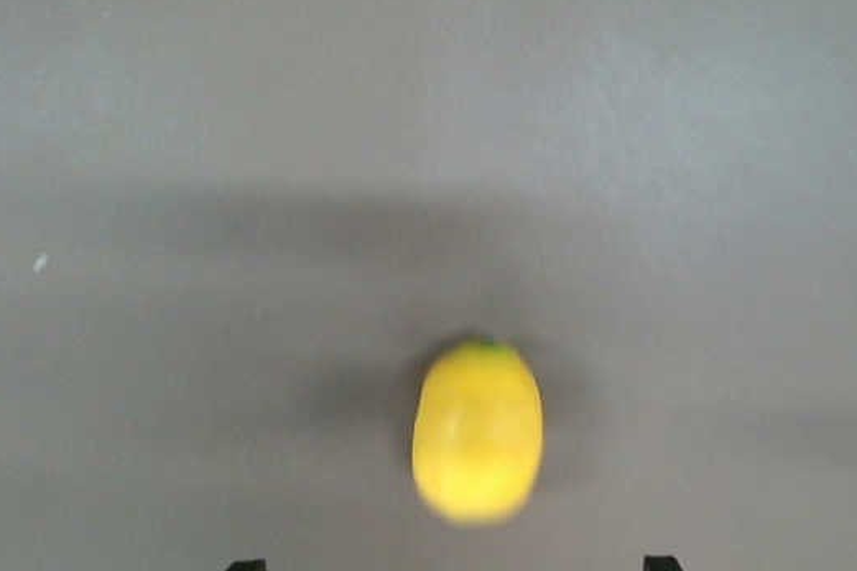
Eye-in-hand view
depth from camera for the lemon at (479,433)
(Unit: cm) Relative to the camera, the lemon at (479,433) sits at a depth of 27.7 cm.
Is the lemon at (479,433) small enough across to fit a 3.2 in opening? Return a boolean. true
